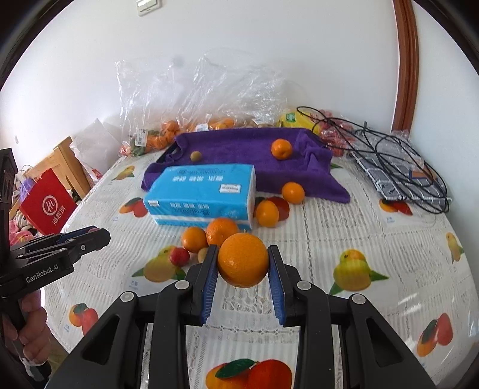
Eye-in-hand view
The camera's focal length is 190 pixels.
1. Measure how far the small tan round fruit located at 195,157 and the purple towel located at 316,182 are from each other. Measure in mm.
about 261 millimetres
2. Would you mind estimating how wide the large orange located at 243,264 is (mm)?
about 28 millimetres
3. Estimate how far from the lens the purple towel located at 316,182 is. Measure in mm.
about 276 millimetres
